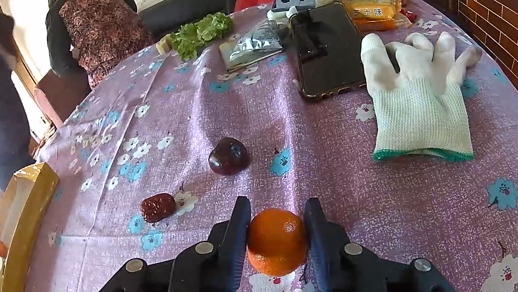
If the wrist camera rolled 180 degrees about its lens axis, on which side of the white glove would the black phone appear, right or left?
Right.

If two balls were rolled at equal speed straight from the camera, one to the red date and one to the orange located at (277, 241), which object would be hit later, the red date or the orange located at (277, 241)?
The red date.

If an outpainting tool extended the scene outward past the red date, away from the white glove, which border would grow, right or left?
Left.

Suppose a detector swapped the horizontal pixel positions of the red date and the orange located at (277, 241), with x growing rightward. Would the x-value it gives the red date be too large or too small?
Too large.

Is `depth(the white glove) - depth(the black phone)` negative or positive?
Negative.

